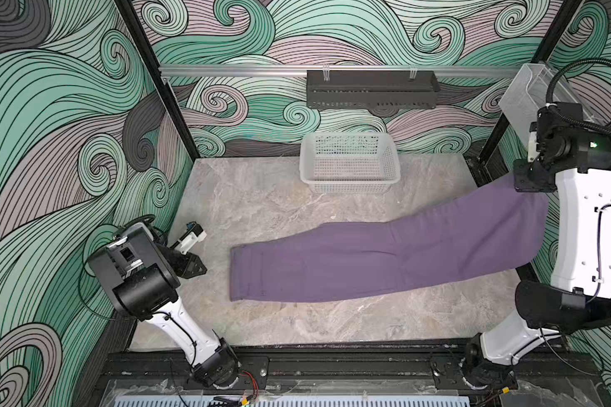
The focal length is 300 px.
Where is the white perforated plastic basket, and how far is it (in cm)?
(329, 162), 121.9 cm
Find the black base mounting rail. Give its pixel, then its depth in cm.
(124, 373), 75.9 cm
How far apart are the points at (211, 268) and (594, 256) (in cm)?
90.2
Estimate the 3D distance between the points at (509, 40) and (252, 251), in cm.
101.7
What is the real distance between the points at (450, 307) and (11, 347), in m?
0.97
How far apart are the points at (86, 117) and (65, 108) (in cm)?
5.7
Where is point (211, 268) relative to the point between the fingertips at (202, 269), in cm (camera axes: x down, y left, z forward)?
0.2, -2.0, 2.1
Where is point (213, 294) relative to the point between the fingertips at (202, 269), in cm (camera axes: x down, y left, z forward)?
7.0, -4.2, -1.8
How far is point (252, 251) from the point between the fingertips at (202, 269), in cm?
15.4
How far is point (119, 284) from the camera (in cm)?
49.1
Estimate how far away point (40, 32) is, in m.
0.60
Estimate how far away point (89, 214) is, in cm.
73.2
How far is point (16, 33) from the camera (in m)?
0.56
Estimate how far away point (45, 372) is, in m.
0.61
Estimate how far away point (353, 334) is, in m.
0.81
